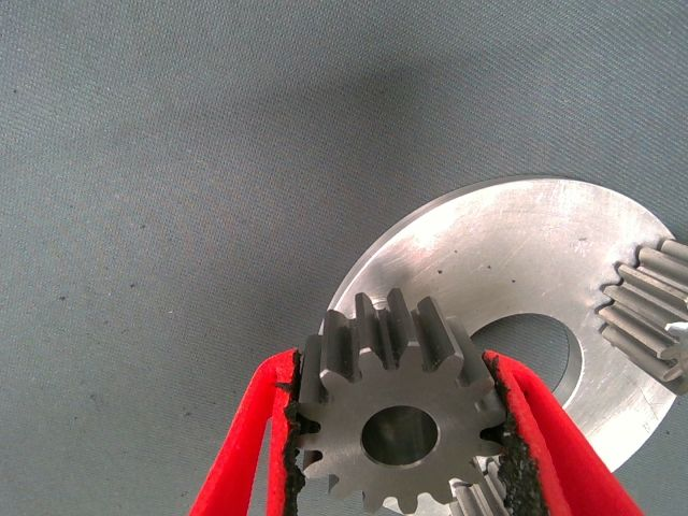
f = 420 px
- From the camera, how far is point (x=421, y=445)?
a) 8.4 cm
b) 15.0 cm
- a
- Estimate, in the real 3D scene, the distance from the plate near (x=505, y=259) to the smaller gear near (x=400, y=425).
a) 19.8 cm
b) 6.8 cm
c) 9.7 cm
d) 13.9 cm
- b
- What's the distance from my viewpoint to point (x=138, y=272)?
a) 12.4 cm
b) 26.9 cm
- a
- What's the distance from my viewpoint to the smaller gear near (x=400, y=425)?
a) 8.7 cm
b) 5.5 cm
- a
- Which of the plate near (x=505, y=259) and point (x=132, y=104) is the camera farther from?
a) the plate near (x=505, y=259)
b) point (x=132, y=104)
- a
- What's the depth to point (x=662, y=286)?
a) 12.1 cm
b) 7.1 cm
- a
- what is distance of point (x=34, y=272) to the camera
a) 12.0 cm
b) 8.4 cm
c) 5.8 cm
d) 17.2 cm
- a
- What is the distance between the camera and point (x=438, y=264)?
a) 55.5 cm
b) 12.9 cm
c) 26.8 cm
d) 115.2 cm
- b
